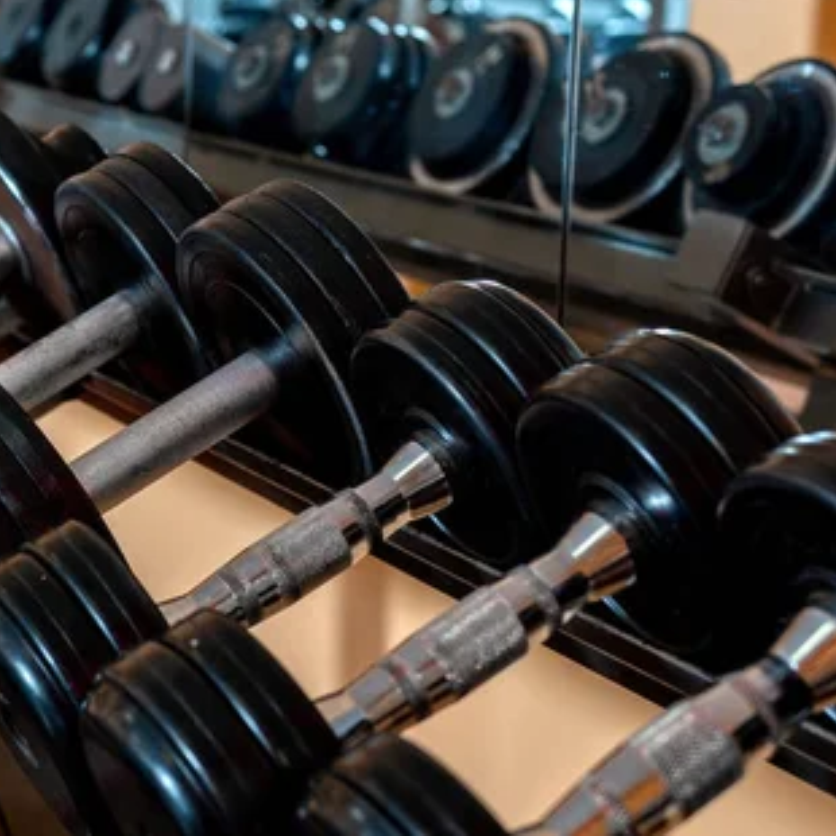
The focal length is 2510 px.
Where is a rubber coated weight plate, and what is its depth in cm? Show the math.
Position in the image: (629, 489)
Endpoints: (567, 370), (710, 640)
Apparent size = √((710 - 567)² + (640 - 370)²) = 306 px
Actual size ≈ 14.7 cm
Distance from the camera = focal length · actual size / apparent size = 2510 · 14.7 / 306 = 120.6 cm
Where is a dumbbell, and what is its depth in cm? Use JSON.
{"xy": [260, 386], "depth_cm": 150.1}
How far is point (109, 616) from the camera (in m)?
1.278
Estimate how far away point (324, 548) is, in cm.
135.2
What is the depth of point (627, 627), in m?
1.350
